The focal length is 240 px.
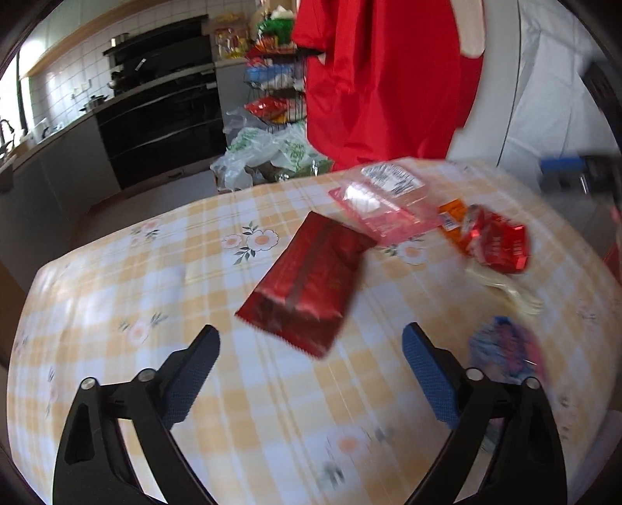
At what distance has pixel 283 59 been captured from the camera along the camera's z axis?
2.772ft

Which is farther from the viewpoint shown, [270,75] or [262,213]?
[270,75]

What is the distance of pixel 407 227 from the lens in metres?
0.29

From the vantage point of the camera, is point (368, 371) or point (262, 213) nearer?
point (368, 371)

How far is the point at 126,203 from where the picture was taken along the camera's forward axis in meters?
1.36

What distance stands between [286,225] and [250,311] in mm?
130

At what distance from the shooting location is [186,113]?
1.24 m

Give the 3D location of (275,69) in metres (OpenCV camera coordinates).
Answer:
(-0.156, -0.879, 0.850)

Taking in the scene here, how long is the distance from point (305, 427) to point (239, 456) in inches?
2.17

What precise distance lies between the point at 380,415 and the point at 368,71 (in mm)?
439

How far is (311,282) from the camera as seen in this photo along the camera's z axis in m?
0.21

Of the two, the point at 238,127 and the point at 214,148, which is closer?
the point at 238,127

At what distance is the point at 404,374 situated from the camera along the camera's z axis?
166mm

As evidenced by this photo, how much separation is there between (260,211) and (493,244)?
1.019 ft

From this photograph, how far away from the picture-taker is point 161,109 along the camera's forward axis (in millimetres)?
1139

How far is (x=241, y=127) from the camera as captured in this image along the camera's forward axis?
3.445 ft

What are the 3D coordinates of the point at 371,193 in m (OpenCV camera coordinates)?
(0.085, -0.088, 0.310)

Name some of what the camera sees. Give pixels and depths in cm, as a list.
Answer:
- red garment (385,78): 28.8 cm
- orange scrap (453,218): 29.8 cm
- dark red snack wrapper (311,276): 21.4 cm
- yellow checked table (194,280): 24.0 cm
- snack rack (272,93): 101.1 cm
- crushed red can (498,241): 22.8 cm
